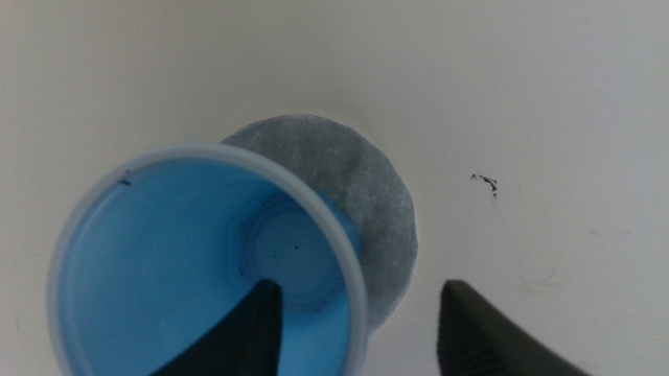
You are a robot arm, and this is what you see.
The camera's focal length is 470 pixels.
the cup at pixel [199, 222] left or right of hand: Left
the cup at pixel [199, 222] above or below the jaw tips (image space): Above
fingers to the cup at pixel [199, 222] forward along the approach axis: 2.0 in
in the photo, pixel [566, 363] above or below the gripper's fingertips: Below
